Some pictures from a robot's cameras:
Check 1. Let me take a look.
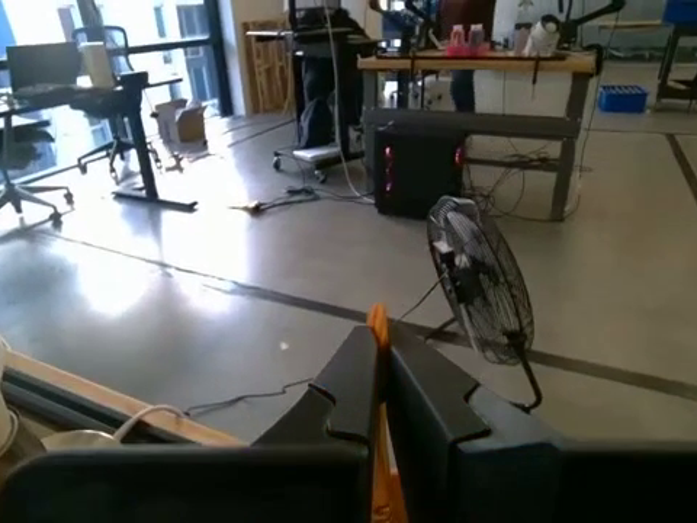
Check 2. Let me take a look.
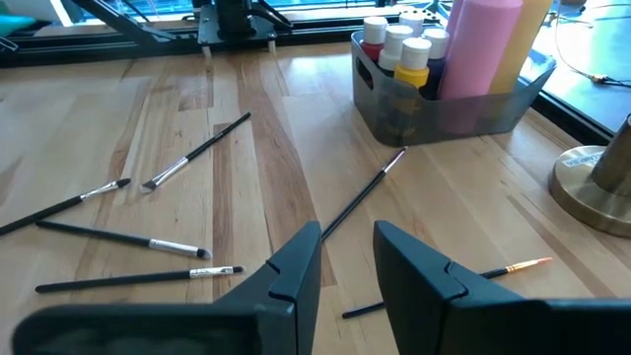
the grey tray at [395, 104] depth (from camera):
0.31 m
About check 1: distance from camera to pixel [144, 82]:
2.57 m
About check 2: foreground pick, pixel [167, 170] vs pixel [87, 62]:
pixel [167, 170]
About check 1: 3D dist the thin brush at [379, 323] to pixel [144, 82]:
2.89 m
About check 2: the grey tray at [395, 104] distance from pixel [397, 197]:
0.09 m
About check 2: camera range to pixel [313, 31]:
0.56 m
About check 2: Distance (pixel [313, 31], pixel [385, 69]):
0.27 m
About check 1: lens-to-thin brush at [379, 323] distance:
0.11 m
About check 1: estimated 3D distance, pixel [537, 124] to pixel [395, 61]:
0.86 m
